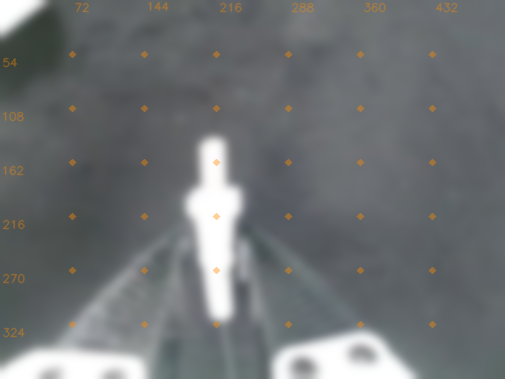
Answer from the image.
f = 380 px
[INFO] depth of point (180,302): 9.9 centimeters
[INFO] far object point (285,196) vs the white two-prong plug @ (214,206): point (285,196)
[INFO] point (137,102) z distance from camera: 14.4 centimeters
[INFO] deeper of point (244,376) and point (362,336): point (244,376)
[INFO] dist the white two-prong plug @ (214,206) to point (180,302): 3.1 centimeters
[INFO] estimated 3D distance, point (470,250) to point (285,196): 7.7 centimeters
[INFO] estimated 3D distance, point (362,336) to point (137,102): 11.2 centimeters
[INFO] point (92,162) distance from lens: 14.4 centimeters
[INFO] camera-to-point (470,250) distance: 15.6 centimeters
